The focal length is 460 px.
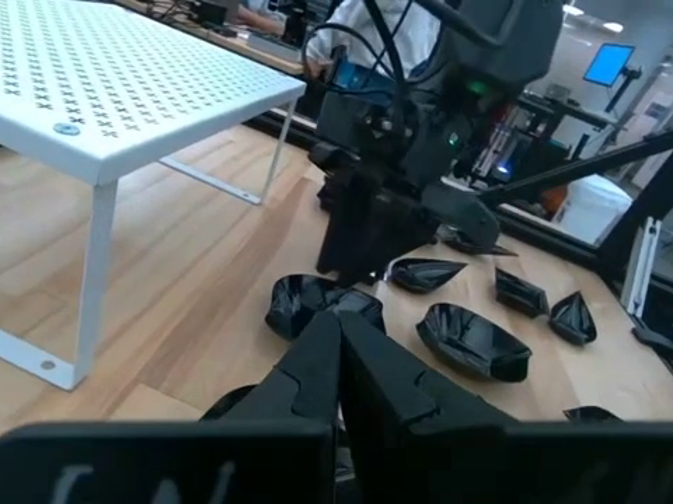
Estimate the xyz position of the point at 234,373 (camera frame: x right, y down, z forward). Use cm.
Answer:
(-6.7, 7.9, 29.1)

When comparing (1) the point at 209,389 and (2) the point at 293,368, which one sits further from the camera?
(1) the point at 209,389

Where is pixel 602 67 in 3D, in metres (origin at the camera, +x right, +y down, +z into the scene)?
(2.049, -1.430, 3.696)

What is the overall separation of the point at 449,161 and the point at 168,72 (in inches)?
8.27

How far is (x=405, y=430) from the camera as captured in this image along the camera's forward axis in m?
0.058

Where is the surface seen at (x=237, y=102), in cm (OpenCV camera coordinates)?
(-6.8, -10.2, 30.5)

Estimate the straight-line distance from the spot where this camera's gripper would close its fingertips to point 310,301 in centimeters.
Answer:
22.9

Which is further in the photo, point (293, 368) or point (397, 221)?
point (397, 221)

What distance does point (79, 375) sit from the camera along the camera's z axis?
236 millimetres

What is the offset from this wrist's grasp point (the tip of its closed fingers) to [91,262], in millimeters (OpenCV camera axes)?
(-117, -15, 96)

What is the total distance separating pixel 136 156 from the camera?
196 millimetres

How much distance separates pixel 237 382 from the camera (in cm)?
28.5

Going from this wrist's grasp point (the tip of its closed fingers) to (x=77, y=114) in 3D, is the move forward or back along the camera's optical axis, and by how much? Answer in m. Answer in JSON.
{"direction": "forward", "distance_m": 0.087}

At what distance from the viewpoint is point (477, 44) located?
270 mm

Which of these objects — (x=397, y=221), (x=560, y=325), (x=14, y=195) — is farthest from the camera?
(x=560, y=325)

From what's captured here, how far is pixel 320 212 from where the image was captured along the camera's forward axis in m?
0.561

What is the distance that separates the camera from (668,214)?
2.332 ft

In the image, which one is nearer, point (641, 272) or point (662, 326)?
point (641, 272)

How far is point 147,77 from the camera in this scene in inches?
10.99

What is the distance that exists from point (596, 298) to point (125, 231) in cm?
62.2

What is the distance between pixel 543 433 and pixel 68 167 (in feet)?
0.640

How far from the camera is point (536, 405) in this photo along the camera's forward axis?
390mm

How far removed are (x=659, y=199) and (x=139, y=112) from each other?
752mm

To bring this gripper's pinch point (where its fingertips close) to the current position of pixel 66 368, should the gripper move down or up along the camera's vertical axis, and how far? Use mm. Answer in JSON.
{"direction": "down", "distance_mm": 46}

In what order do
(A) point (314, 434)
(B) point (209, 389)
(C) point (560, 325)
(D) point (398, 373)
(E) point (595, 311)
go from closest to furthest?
(A) point (314, 434) < (D) point (398, 373) < (B) point (209, 389) < (C) point (560, 325) < (E) point (595, 311)

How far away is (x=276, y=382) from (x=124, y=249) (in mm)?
330

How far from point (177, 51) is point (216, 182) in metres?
0.174
